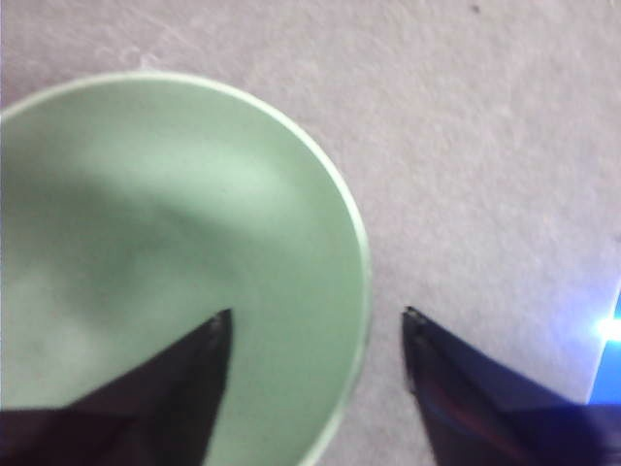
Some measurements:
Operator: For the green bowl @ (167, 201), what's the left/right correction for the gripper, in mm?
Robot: 73 left
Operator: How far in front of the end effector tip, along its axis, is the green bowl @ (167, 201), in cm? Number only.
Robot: 9.2
